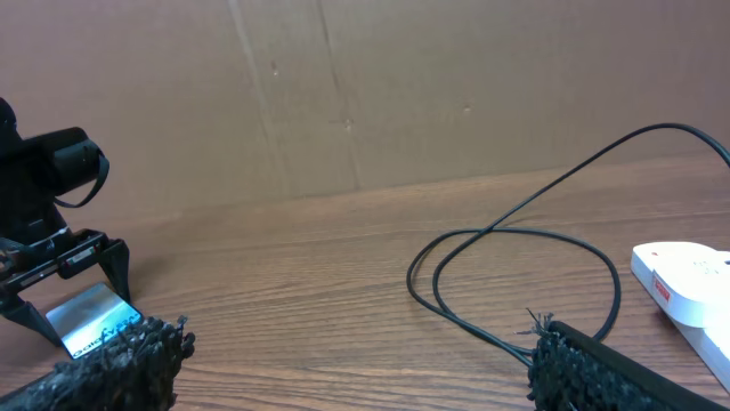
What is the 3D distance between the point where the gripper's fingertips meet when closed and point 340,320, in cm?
29.3

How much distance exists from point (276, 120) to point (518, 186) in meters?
0.409

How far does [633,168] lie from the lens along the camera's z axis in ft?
1.722

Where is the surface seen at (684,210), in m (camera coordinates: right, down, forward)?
(0.366, 0.008, 0.415)

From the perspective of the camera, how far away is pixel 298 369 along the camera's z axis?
1.079 feet

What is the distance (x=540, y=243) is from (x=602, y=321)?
0.122 metres

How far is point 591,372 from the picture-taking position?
7.4 centimetres

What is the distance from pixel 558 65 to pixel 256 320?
0.521 meters

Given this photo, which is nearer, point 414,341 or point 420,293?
point 414,341

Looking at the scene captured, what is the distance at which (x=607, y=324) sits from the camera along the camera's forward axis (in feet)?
0.980

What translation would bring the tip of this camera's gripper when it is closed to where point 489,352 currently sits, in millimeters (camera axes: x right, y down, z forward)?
(106, 87, 208)

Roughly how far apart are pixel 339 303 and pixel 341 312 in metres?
0.015

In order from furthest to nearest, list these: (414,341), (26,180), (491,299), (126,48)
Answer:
(126,48)
(26,180)
(491,299)
(414,341)

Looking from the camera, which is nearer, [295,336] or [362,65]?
[295,336]

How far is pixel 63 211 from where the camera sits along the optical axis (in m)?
0.830

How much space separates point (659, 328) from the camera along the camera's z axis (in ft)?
0.950

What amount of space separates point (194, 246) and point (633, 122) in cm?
69.5

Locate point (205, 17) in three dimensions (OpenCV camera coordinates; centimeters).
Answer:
(-24.9, -29.7, 58.7)

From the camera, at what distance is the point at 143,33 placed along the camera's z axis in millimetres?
618

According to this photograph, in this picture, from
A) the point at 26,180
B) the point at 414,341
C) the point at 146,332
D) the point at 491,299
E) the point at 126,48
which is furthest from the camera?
the point at 126,48

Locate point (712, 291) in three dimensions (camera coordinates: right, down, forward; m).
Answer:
(0.241, 0.060, 0.252)

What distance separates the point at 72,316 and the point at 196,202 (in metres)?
0.319

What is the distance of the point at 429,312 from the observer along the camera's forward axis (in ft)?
1.177

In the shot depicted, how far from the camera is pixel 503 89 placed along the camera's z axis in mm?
547

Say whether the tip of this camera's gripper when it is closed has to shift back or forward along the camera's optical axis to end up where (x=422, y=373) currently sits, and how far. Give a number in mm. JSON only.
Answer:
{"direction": "forward", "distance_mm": 203}

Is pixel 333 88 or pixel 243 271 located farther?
pixel 333 88

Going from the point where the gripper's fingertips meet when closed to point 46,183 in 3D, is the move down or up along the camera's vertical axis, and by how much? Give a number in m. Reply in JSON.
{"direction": "up", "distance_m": 0.057}
